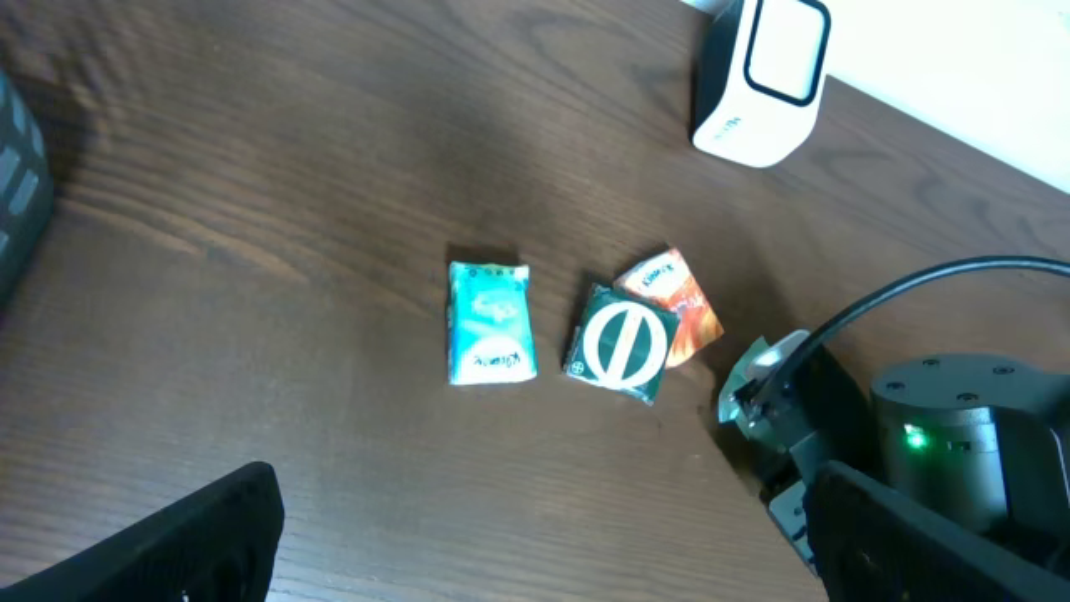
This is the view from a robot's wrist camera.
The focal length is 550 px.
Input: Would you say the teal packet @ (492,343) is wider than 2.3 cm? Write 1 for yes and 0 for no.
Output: 1
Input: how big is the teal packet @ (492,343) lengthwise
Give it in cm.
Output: 7.2 cm
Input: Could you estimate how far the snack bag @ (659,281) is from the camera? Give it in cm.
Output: 38.9 cm
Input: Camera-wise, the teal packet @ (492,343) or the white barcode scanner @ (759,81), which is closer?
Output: The teal packet
